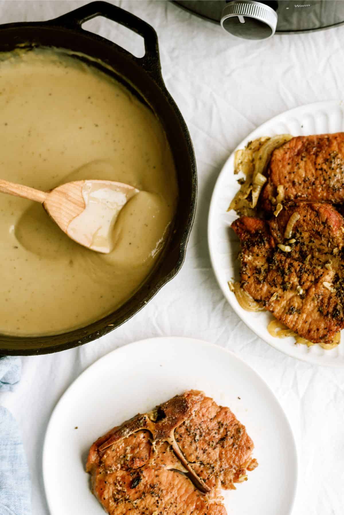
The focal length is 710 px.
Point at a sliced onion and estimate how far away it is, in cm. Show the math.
Position in the image: (246, 299)
Edges: (233, 284), (257, 310)
Span in the image = √((257 − 233)² + (310 − 284)²) = 35 px
True span ≈ 3.3 cm
Distance = focal length × true span ÷ span in the image = 710 × 3.3 ÷ 35 = 66.9 cm
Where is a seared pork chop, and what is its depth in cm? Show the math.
Position in the image: (171, 460)
Edges: (92, 481), (250, 438)
Span in the image = √((250 − 92)² + (481 − 438)²) = 164 px
True span ≈ 15.5 cm
Distance = focal length × true span ÷ span in the image = 710 × 15.5 ÷ 164 = 67.1 cm
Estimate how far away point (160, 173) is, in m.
0.594
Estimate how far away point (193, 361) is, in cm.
68.6
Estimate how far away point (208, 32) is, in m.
0.691
